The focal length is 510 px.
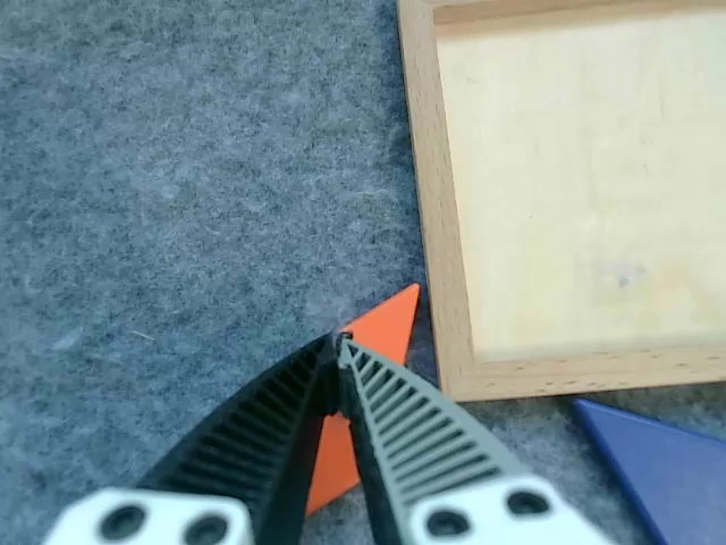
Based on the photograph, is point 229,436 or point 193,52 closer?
point 229,436

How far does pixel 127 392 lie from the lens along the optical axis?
0.142 m

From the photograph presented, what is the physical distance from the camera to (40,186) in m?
0.156

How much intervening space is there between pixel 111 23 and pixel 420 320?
5.39 inches

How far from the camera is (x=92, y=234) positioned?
152 mm

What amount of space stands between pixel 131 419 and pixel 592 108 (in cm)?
15.7

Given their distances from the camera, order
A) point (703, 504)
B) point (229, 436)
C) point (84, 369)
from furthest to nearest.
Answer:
point (84, 369) → point (703, 504) → point (229, 436)

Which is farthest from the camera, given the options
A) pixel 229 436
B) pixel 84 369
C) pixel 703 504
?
pixel 84 369

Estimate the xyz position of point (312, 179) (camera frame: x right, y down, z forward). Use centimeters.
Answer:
(-1.5, -2.8, 15.1)

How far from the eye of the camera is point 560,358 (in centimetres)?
13.4

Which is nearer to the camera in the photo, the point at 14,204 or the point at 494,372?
the point at 494,372

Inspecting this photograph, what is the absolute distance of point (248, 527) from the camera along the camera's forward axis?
70 millimetres

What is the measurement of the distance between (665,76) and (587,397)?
0.312 ft

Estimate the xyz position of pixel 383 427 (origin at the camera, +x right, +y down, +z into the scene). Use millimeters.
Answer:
(4, 27, 92)

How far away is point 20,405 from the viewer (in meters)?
0.143

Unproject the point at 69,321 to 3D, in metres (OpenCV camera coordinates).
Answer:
(-0.084, 0.014, 0.147)

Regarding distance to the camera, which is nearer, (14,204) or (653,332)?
(653,332)

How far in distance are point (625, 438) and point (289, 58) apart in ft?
0.466

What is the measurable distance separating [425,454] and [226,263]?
0.285 ft

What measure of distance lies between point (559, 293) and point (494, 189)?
3.4 centimetres

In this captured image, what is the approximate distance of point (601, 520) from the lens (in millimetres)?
130

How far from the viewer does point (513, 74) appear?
0.152m

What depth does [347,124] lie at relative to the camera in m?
0.154
